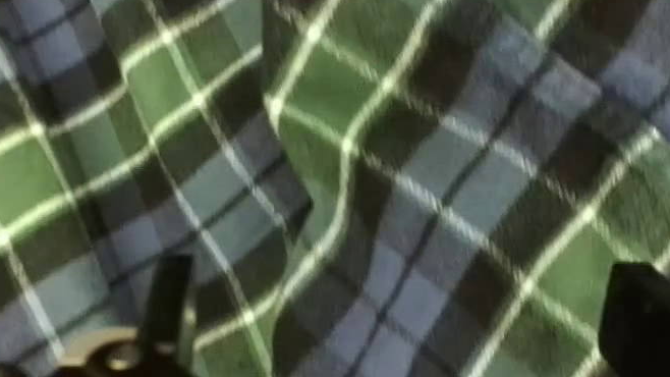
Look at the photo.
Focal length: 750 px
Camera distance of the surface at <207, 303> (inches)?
10.0 inches

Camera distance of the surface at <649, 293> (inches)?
5.8 inches

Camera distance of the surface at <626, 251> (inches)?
8.1 inches

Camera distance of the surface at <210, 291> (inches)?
10.0 inches

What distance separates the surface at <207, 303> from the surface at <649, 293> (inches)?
5.9 inches

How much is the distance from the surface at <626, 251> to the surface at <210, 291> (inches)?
5.2 inches

